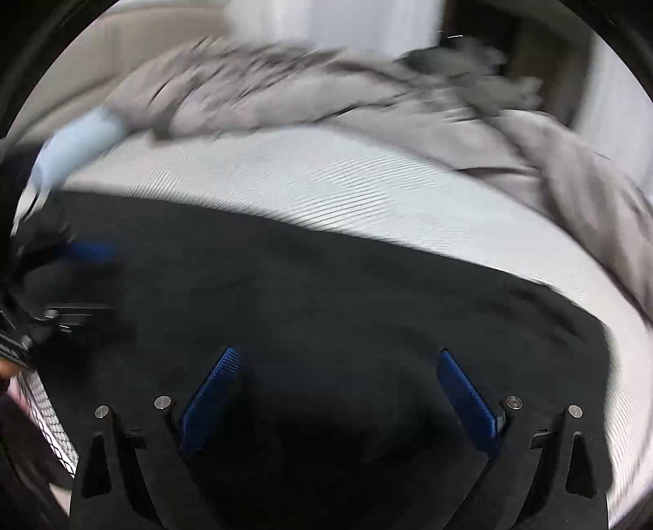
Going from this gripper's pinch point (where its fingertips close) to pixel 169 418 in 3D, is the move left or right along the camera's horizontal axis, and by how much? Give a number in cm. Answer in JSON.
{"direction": "left", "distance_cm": 5.2}

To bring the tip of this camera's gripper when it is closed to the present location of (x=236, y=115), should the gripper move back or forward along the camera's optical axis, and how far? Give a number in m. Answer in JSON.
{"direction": "forward", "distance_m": 0.328}

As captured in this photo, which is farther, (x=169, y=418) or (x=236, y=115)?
(x=236, y=115)

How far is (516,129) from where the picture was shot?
37.9 centimetres

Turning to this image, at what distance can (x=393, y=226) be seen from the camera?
24.3 centimetres

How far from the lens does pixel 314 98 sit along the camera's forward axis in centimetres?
46.8

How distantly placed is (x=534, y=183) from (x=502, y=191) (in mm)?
85

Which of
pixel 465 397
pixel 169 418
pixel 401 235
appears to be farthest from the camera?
pixel 401 235

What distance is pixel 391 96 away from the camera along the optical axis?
1.467ft

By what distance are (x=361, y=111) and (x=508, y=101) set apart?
39.7 centimetres

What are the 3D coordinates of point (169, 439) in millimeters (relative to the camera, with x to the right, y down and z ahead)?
(-46, 47, 49)

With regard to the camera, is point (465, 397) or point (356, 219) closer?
point (465, 397)

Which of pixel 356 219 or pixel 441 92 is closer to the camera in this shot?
pixel 356 219

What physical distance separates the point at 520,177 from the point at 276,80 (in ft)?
1.97

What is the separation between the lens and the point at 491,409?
6.2 centimetres

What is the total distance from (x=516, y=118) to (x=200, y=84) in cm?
80.3

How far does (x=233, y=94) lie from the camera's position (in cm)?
46.0

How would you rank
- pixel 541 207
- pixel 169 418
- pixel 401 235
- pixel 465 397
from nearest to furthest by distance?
pixel 169 418
pixel 465 397
pixel 401 235
pixel 541 207

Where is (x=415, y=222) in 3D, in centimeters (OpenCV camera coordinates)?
(8.7, -5.7, 25.3)

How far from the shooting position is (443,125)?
17.09 inches

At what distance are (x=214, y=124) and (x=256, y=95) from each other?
0.12 m

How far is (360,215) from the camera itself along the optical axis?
0.806ft

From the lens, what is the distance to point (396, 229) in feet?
0.79

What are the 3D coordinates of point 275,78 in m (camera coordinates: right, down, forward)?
(-0.140, -0.485, 0.463)

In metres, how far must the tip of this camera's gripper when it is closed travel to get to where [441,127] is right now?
0.53

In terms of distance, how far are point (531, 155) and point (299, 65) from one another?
59.0 centimetres

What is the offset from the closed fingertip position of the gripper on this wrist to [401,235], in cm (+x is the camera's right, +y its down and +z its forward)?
(6.5, -7.6, 10.6)
